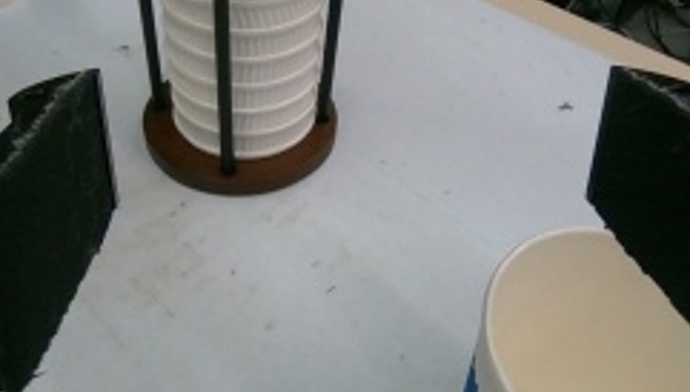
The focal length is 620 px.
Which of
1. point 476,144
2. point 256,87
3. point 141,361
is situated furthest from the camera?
point 476,144

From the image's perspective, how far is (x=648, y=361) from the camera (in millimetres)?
211

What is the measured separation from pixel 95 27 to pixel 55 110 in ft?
1.190

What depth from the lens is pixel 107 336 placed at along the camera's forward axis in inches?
9.97

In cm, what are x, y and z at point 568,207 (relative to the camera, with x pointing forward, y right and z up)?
(33.2, 11.5, -0.5)

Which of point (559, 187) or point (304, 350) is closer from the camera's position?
point (304, 350)

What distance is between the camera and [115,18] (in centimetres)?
41.3

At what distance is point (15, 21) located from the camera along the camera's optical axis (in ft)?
1.314

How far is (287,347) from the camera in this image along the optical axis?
0.259 meters

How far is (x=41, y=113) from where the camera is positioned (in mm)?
79

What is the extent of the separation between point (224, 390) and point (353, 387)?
5.0 cm

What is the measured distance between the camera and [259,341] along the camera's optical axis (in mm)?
260

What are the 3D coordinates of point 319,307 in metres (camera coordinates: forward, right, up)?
(0.274, -0.012, -0.048)

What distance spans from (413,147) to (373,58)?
3.45 inches

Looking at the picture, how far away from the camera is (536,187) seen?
0.340 metres

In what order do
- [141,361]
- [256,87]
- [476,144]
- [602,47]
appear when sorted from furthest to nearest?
[602,47]
[476,144]
[256,87]
[141,361]

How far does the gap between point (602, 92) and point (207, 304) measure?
28.5cm

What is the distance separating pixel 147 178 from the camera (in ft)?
1.033

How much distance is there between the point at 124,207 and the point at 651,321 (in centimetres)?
22.7

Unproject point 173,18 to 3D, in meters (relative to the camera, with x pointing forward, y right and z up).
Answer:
(0.268, -0.077, 0.079)

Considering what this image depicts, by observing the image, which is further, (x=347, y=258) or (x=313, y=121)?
(x=313, y=121)

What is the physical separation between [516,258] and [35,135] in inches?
5.56

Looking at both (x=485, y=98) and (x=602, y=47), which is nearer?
(x=485, y=98)
